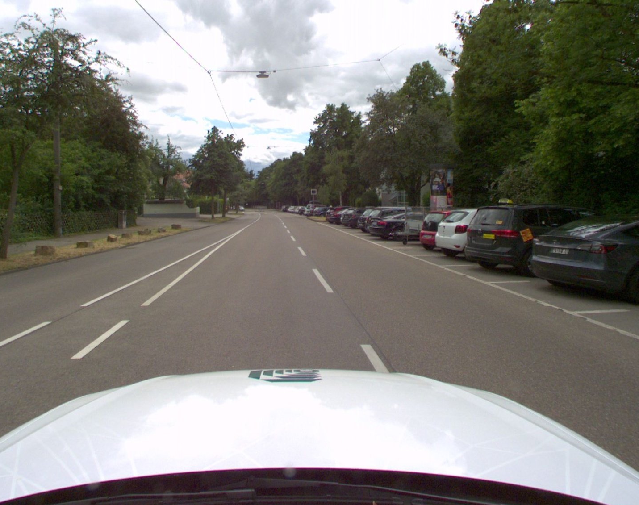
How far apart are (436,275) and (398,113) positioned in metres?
22.6

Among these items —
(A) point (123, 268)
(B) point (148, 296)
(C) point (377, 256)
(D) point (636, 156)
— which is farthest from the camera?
(D) point (636, 156)

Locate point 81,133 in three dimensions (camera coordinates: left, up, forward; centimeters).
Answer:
(1395, 679, 2348)

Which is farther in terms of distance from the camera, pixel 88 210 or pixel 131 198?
pixel 131 198

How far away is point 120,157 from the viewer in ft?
84.1

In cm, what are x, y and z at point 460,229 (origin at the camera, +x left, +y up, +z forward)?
(-386, 68, 1253)

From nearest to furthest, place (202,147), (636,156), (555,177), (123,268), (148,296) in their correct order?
(148,296) < (123,268) < (636,156) < (555,177) < (202,147)

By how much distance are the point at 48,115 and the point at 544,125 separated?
22.5m

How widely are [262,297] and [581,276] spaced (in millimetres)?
5359

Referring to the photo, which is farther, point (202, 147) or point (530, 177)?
point (202, 147)

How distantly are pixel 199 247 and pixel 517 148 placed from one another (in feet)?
75.0

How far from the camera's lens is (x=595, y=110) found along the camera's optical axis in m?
18.7

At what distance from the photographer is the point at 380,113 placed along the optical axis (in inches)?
1204

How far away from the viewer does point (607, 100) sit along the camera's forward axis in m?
18.5

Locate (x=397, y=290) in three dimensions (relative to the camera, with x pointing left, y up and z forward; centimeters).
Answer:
(-137, -65, 815)

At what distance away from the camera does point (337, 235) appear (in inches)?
900

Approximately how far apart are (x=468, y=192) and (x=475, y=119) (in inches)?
286

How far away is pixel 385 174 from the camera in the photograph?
3163cm

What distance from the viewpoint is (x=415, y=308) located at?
674 centimetres

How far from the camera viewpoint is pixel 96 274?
33.3ft

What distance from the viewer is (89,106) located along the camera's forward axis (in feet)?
41.4

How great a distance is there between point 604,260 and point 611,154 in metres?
13.5

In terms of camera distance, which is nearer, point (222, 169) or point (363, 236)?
point (363, 236)
